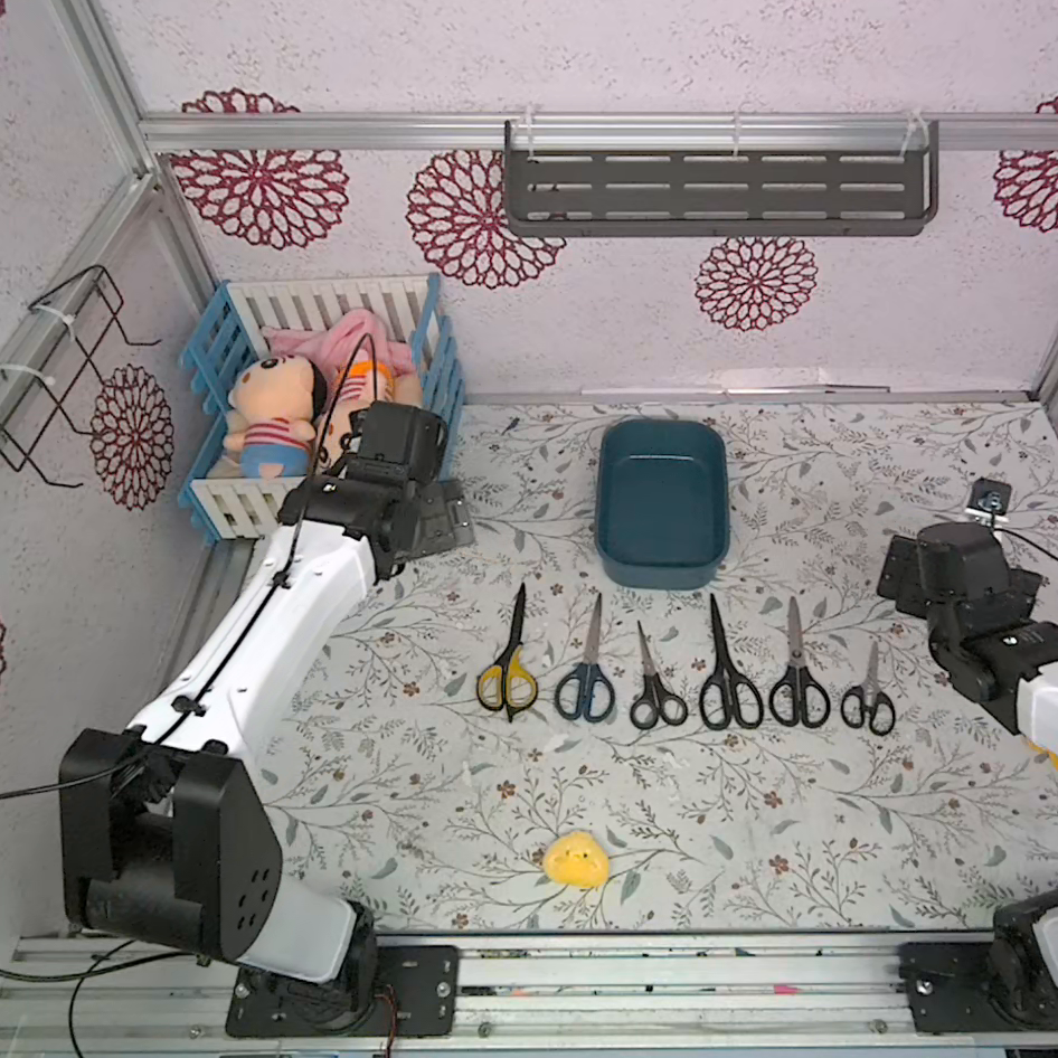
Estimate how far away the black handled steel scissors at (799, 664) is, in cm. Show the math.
Endpoints: (799, 607), (799, 721)
True span ~ 13.8 cm
Apparent span = 721 - 607 = 114 px
Focal length ~ 830 px
Distance from the camera = focal length * true span / apparent span = 830 * 13.8 / 114 = 100.5 cm
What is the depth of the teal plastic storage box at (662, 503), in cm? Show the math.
Endpoints: (595, 503), (728, 503)
True span ~ 17.6 cm
Apparent span = 728 - 595 = 133 px
Distance from the camera = focal length * true span / apparent span = 830 * 17.6 / 133 = 109.8 cm
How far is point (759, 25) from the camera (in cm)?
89.3
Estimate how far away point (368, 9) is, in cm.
87.2
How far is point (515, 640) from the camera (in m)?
0.985
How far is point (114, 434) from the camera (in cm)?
94.2
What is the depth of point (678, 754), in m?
0.902
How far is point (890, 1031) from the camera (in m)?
0.737
